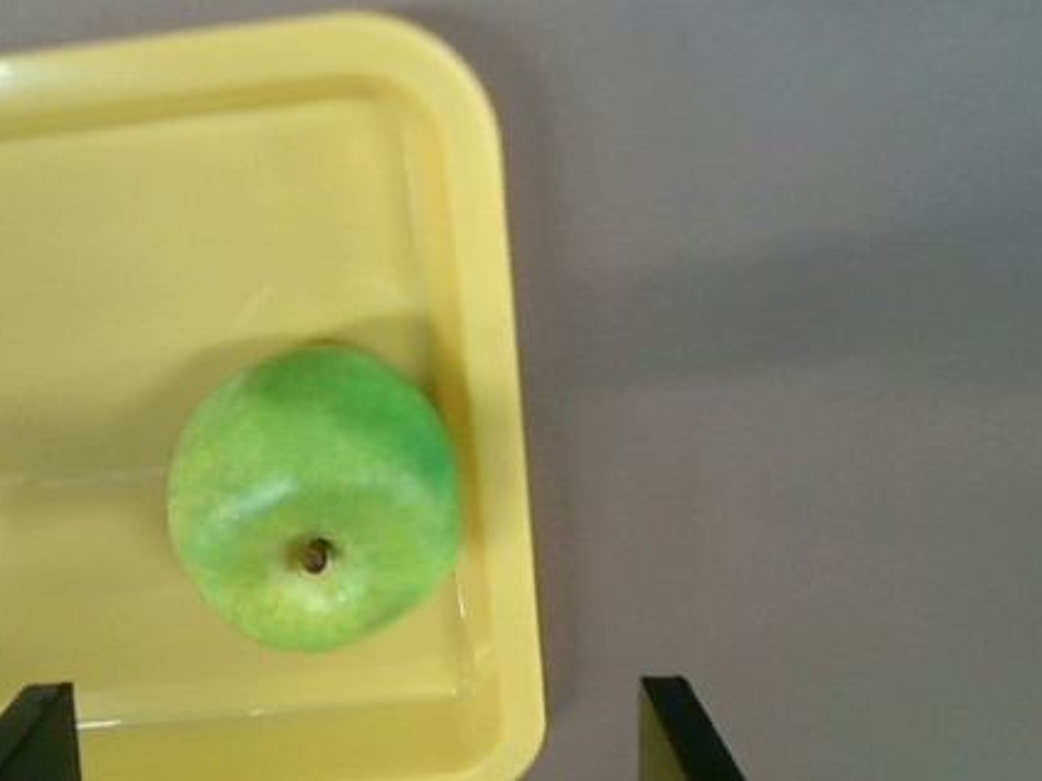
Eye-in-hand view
**Question:** Would the green apple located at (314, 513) turn out too wide for fingers spreading to 20 centimeters?
**Answer:** No.

**Question:** Keeping the camera still, which direction would the green apple have to move to be centred left-to-right in the image? Answer left or right.
**Answer:** Right.

